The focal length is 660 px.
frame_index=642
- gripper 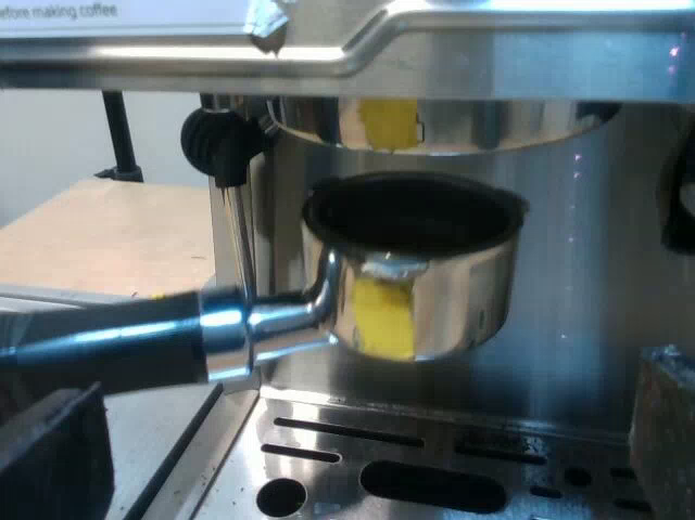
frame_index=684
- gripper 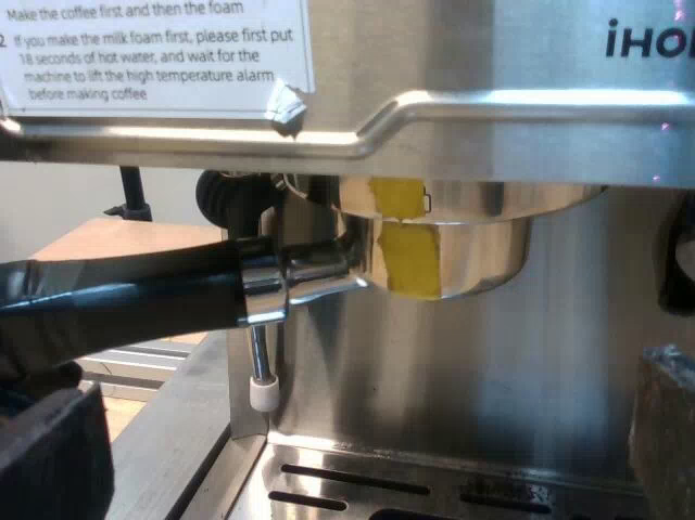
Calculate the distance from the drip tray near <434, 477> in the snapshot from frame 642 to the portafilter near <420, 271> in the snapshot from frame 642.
~5.0 inches
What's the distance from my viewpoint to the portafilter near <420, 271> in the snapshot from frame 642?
~6.9 inches
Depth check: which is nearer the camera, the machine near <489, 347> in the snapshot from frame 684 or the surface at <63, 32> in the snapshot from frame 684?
the surface at <63, 32> in the snapshot from frame 684
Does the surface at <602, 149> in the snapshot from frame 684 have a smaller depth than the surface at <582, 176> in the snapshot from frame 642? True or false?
true
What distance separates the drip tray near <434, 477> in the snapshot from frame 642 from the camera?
~10.5 inches
